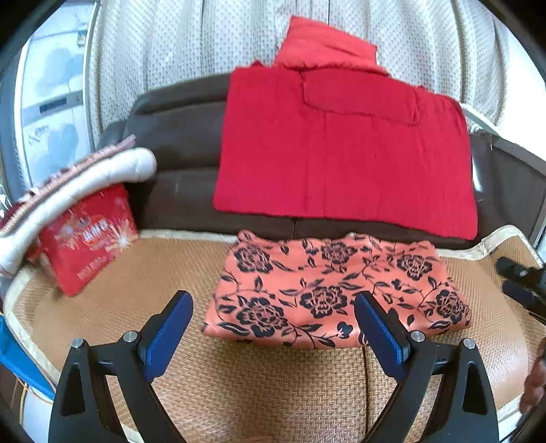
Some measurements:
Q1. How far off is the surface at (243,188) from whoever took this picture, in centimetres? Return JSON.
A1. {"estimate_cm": 53.4}

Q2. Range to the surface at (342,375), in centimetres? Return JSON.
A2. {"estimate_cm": 23.3}

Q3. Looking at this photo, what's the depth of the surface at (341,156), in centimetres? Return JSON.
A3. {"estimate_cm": 50.8}

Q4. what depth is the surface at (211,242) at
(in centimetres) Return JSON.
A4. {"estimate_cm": 50.0}

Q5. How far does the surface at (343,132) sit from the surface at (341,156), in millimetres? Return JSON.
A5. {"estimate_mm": 74}

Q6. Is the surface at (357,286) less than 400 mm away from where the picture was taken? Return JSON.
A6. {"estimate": true}

